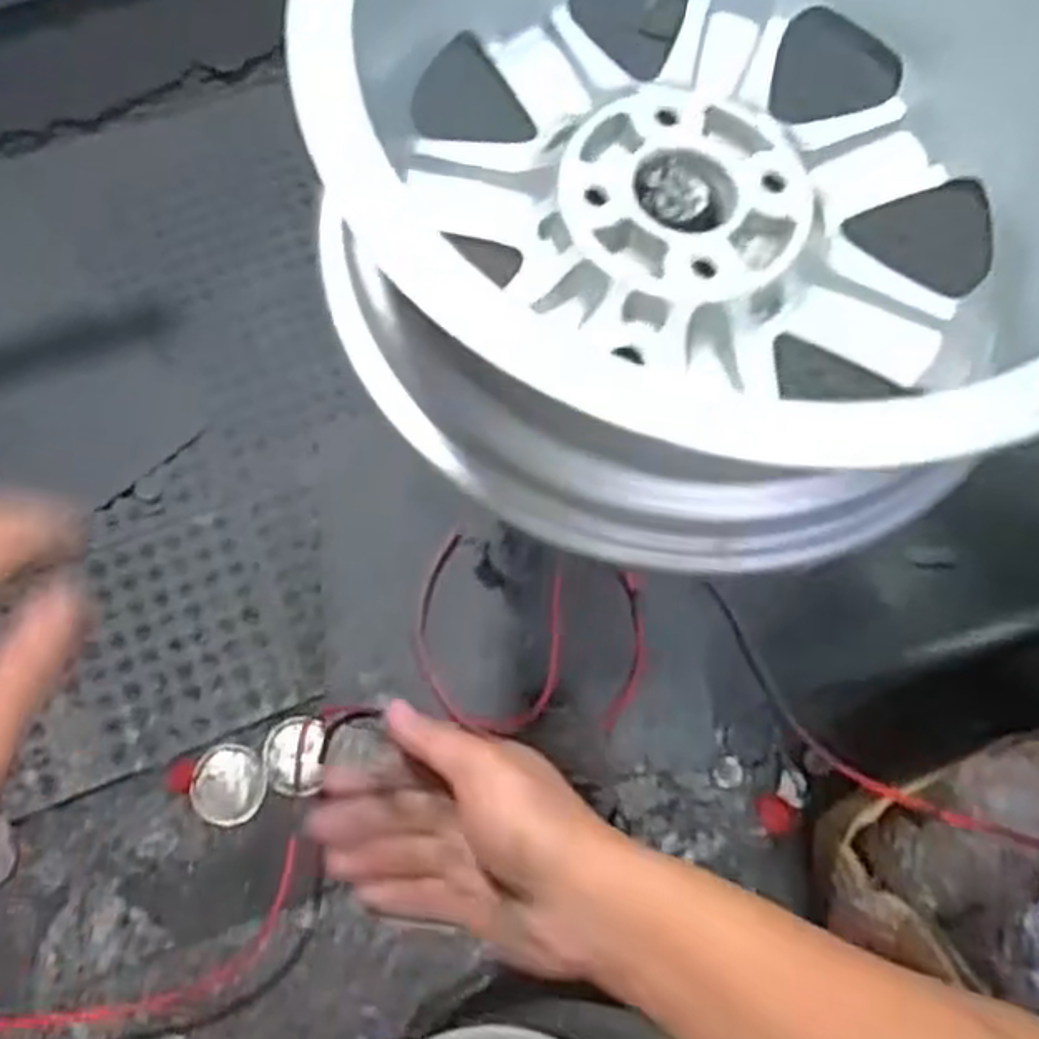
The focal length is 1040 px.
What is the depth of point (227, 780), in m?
1.35
